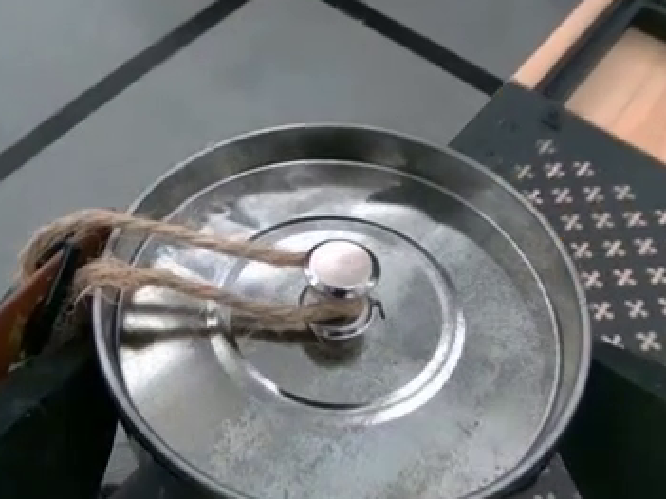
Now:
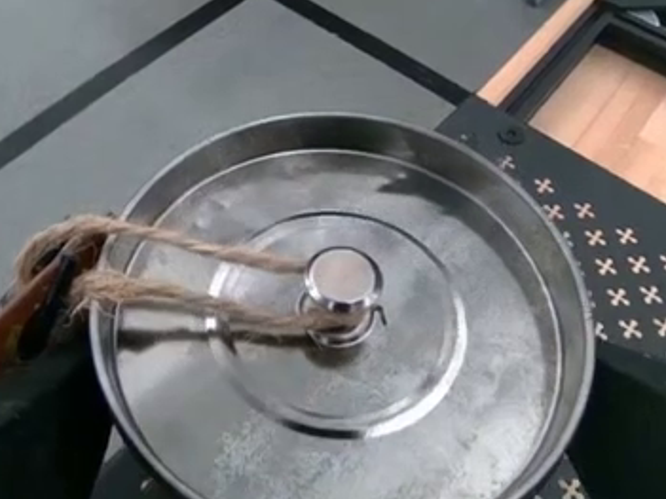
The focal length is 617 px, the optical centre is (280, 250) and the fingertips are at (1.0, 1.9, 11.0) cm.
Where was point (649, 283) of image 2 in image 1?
out of view
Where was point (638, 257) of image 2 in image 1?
out of view
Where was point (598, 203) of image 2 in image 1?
[637, 186]
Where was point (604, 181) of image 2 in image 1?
[641, 163]
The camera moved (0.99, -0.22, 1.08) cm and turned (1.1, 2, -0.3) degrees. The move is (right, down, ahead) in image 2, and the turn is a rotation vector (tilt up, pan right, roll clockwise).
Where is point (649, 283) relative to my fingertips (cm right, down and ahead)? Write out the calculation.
Match in image 1: out of view, so can't triangulate
Depth ≈ 20.1 cm
Right of the camera ≈ 12.2 cm
Down from the camera ≈ 1.1 cm
Offset = (right, down, depth) - fingertips = (12.2, 1.1, 20.1) - (1.0, 1.9, 11.0) = (11.2, -0.8, 9.1) cm
Is that point where the fingertips would close? no
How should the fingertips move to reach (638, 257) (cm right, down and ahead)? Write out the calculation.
Match in image 1: out of view, so can't triangulate
Depth ≈ 20.7 cm
Right of the camera ≈ 12.2 cm
Down from the camera ≈ 0.2 cm
Offset = (right, down, depth) - fingertips = (12.2, 0.2, 20.7) - (1.0, 1.9, 11.0) = (11.2, -1.7, 9.7) cm
Is that point where the fingertips would close? no
